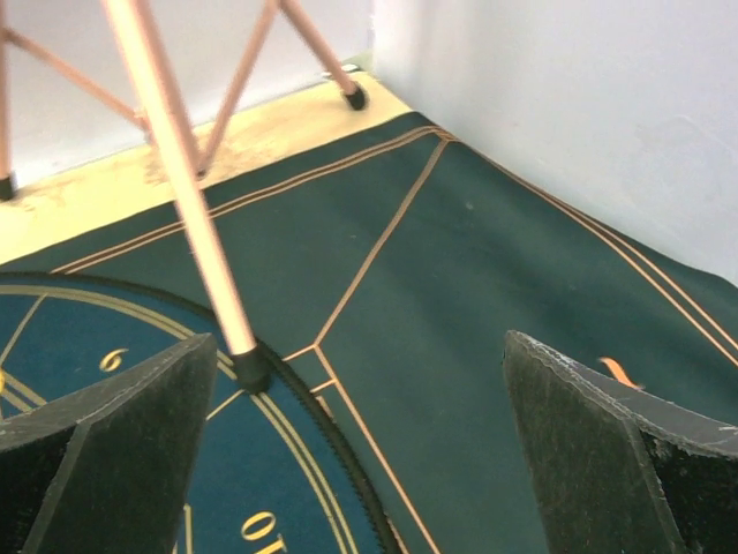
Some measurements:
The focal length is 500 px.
**Question:** Seen from the camera, which is farther off, pixel x=471, y=75 or pixel x=616, y=359?
A: pixel x=616, y=359
B: pixel x=471, y=75
**Answer:** B

**Question:** If I'm looking through this camera, how far away is pixel x=72, y=35?
A: 22.9 centimetres
B: 40.9 centimetres
**Answer:** B

**Question:** For this image, determine the depth of pixel x=196, y=214.
A: 2.5 centimetres
B: 5.4 centimetres
C: 11.7 centimetres
D: 25.2 centimetres
**Answer:** D

**Question:** Work out whether pixel x=53, y=180 or pixel x=505, y=418 is the more distant one.
A: pixel x=505, y=418
B: pixel x=53, y=180
**Answer:** B

